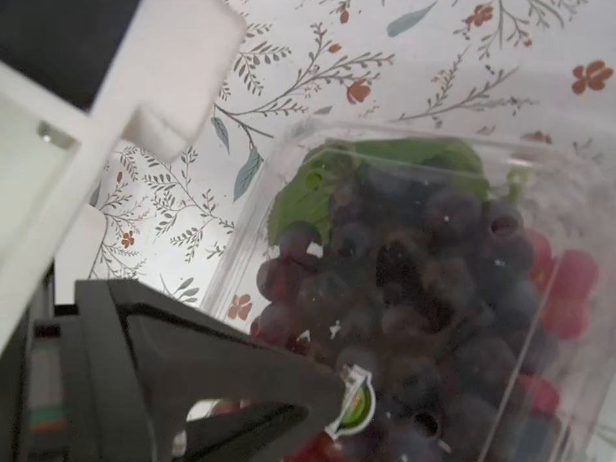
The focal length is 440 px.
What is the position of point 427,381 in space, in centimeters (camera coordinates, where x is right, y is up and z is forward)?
(3.7, -4.6, 14.8)

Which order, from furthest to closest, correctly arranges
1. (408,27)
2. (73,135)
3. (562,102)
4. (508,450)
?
(408,27) > (562,102) > (508,450) > (73,135)

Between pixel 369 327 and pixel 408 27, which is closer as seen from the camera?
pixel 369 327

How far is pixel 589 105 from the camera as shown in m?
0.249

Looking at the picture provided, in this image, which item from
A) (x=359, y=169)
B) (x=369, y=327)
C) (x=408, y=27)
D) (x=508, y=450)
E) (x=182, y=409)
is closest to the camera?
(x=182, y=409)

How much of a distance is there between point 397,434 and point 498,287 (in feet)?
0.185

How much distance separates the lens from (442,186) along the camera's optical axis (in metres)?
0.174

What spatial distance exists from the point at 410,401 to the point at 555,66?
19.5 cm

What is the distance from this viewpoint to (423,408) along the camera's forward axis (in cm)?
14.7

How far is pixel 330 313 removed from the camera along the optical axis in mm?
175

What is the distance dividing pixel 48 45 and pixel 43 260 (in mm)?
34

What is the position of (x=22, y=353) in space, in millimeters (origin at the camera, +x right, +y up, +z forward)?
(-57, -23, 77)

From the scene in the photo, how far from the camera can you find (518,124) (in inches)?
10.16

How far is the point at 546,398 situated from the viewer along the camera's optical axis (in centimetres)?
14.8

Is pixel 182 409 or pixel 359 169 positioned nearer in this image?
pixel 182 409

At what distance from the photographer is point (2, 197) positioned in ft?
0.258

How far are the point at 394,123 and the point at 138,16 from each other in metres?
0.227

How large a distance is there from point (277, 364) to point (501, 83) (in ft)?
0.702

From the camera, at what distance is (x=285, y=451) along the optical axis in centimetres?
13.2

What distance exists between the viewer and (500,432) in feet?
0.467

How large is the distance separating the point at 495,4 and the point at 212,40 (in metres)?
0.258

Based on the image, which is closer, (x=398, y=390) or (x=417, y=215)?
(x=398, y=390)

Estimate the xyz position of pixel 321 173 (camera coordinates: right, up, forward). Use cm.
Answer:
(0.4, 2.2, 19.4)
